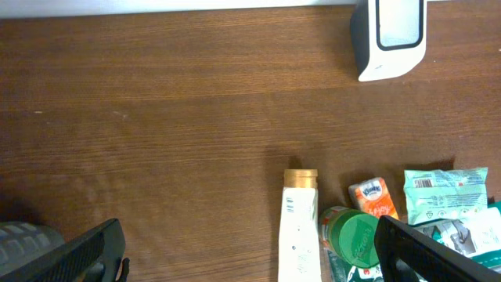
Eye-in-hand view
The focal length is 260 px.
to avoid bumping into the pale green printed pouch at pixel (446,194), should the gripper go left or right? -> left
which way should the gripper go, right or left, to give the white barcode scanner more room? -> left
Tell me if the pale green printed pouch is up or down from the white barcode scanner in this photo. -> down
